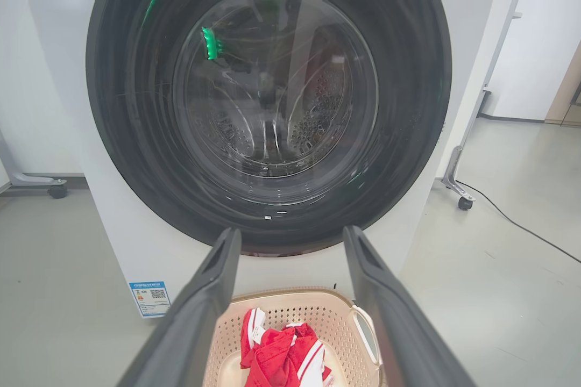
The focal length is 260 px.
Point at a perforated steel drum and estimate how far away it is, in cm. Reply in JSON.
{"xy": [319, 108], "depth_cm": 40.5}
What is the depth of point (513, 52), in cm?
229.5
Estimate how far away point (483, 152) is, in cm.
177.0
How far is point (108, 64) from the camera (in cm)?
29.2
